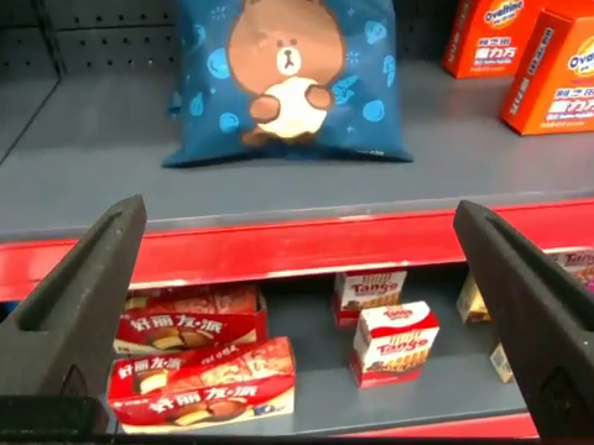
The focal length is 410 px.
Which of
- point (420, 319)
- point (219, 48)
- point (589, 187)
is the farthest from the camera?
point (420, 319)

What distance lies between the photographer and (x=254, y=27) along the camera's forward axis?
28.0 cm

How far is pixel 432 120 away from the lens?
417 mm

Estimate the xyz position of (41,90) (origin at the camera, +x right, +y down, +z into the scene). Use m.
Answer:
(-0.295, -0.152, 0.443)

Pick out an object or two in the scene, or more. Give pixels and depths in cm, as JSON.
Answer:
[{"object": "blue bag", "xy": [286, 74], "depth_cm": 29.3}]

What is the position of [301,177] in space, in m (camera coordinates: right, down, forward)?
(0.003, -0.037, 0.333)

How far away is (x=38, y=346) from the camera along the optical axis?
7.0 centimetres

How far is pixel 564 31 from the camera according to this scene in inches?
13.15

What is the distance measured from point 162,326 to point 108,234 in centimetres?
54.5

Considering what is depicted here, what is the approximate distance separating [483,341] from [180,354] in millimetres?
503

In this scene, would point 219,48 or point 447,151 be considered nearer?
point 219,48

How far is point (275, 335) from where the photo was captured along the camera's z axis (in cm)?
68.3

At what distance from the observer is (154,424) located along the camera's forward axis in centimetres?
53.7

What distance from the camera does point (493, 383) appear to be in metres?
0.65

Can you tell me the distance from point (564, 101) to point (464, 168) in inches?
4.72

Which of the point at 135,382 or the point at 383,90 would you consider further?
the point at 135,382

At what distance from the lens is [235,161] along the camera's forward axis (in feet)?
1.13

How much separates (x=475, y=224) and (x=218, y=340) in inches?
22.07
